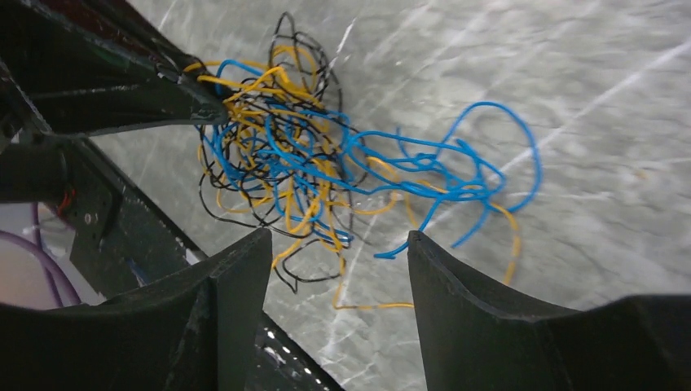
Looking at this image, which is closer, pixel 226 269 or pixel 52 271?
pixel 226 269

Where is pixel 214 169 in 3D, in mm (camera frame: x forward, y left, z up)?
(292, 113, 21)

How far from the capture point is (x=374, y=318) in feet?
0.756

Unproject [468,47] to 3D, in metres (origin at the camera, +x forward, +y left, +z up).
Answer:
(0.198, -0.066, 0.082)

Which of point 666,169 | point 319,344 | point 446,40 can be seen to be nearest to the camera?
point 666,169

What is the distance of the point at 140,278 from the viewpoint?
336 millimetres

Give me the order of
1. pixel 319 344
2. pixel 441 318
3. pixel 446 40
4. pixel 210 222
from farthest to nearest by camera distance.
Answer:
pixel 210 222
pixel 319 344
pixel 446 40
pixel 441 318

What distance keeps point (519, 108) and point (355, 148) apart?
0.099 m

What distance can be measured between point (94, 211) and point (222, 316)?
35.2 centimetres

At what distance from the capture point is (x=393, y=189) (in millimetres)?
221

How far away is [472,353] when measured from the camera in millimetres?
67

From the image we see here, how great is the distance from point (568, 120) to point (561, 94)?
0.014 m

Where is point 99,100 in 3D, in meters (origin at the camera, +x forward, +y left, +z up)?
(0.164, 0.118, 0.044)

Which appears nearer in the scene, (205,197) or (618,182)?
(618,182)

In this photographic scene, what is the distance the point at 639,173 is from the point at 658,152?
12mm

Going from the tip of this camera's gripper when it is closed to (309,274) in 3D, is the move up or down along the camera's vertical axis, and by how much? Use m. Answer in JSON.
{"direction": "down", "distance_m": 0.039}

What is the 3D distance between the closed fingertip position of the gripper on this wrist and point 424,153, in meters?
0.090

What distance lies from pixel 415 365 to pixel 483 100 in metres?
0.163

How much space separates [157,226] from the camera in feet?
1.072

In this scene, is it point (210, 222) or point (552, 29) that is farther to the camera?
point (210, 222)

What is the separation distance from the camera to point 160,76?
0.525 ft

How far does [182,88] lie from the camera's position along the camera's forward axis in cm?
16.6

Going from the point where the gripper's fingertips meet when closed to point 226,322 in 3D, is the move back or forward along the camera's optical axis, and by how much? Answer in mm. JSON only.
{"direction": "back", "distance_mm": 55}

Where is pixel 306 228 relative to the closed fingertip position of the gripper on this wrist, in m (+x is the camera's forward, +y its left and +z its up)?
(0.101, 0.026, -0.006)

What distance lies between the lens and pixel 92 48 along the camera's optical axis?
0.146m

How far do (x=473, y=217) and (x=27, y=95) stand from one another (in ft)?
0.717

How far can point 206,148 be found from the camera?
0.295 m
